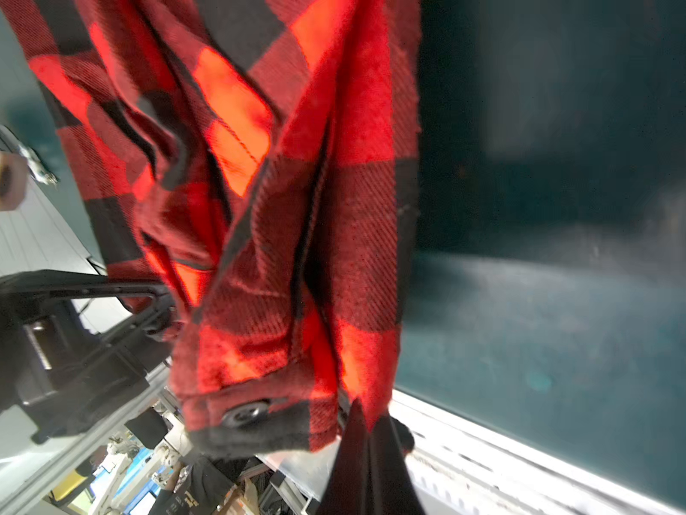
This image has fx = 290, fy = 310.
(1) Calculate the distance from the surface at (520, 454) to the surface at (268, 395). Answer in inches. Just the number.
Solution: 5.9
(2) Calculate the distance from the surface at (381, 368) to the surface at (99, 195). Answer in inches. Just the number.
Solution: 8.4
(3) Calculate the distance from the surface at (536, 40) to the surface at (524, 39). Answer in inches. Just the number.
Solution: 0.1
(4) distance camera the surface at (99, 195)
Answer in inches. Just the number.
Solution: 7.8
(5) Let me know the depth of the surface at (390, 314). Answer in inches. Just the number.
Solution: 3.4
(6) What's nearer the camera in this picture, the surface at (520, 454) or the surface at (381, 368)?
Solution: surface at (381, 368)
